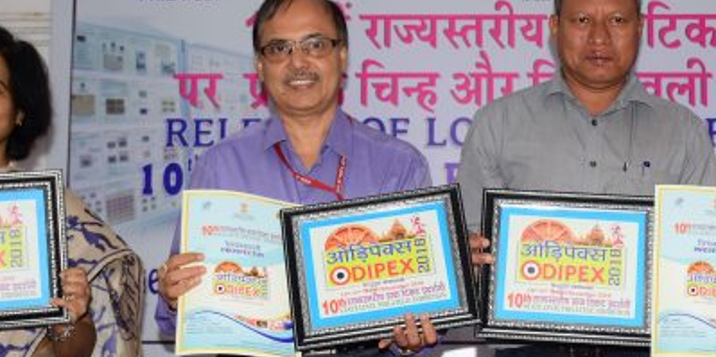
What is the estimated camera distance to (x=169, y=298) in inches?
118

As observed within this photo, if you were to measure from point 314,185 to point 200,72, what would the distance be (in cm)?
229

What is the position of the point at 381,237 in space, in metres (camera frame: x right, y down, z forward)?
(0.06, 0.14, 2.89)

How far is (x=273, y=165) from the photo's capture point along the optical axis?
3446mm

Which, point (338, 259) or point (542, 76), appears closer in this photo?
point (338, 259)

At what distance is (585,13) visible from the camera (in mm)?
3534

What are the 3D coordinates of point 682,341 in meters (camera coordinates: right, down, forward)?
(0.78, 0.39, 2.80)

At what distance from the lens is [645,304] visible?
2855 mm

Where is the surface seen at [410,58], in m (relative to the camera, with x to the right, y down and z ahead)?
(0.24, -0.56, 5.51)

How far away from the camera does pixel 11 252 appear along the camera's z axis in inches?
119

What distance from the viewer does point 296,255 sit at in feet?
9.54

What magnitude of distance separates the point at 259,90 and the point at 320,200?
225 centimetres

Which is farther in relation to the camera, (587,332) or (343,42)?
(343,42)

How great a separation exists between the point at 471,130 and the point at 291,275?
981 mm

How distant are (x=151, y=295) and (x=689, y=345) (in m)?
3.21

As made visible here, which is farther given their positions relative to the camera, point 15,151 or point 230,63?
point 230,63

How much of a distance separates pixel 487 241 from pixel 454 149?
2569 mm

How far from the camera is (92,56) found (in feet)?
18.2

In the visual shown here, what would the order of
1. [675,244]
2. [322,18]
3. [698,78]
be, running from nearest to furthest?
[675,244], [322,18], [698,78]

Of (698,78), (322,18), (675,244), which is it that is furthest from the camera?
(698,78)

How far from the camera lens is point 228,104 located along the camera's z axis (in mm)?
5543

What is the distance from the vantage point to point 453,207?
292 cm

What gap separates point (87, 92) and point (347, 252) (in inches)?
116
